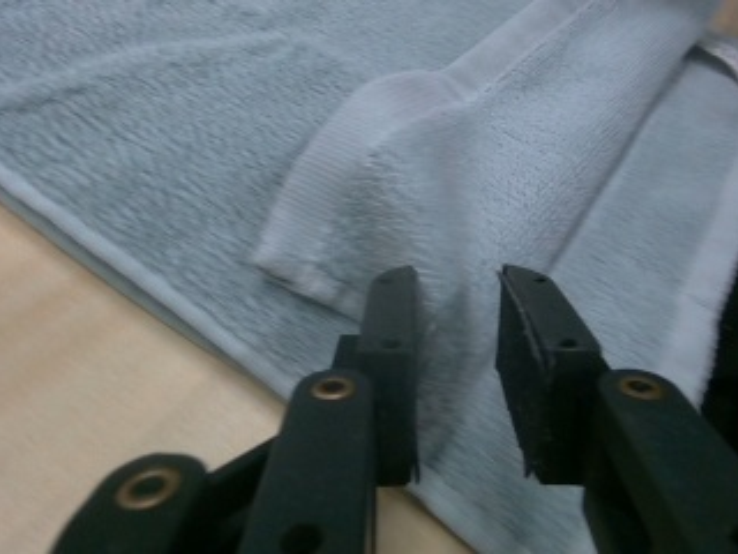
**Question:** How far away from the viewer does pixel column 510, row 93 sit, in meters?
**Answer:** Approx. 0.213 meters.

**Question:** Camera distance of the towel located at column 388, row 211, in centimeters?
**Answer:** Approx. 11.9 centimeters.

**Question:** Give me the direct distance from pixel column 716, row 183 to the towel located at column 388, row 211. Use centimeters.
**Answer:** Approx. 19.7 centimeters.

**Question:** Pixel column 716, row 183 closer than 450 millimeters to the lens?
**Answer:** Yep.

